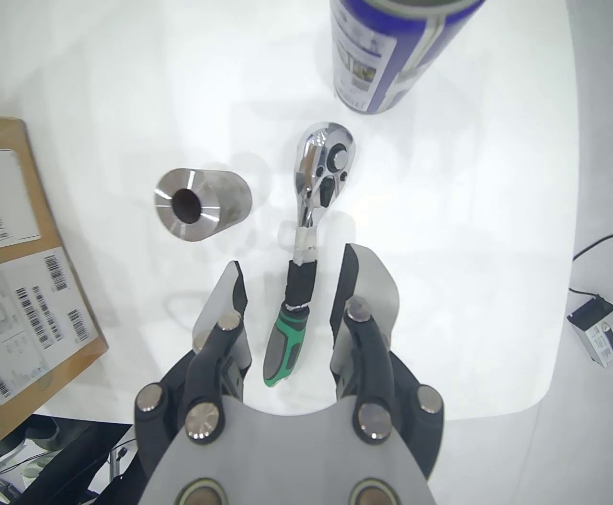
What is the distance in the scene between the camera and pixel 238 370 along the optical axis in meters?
0.081

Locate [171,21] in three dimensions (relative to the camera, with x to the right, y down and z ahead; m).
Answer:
(-0.083, -0.154, 0.133)

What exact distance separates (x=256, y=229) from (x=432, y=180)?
0.412ft

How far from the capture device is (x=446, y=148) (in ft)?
0.446

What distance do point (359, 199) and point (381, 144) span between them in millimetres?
37

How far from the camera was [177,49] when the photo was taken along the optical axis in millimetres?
139

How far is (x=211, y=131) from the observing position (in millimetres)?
155

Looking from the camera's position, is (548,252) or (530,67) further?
(548,252)

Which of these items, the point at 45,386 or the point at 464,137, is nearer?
the point at 464,137

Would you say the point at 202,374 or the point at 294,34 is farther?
the point at 294,34

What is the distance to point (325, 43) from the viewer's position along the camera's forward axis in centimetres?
12.7

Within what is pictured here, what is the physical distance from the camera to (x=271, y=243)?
0.582 ft

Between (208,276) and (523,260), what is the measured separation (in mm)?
237

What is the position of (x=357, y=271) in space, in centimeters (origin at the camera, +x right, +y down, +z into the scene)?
(2.4, 0.6, 9.7)

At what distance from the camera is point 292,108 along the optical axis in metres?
0.142

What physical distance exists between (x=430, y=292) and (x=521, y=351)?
0.300 feet

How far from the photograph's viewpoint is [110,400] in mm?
287

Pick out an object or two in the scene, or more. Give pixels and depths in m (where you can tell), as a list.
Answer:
- blue can (387,52)
- chrome ratchet (323,166)
- steel cylinder (201,203): 0.120 m
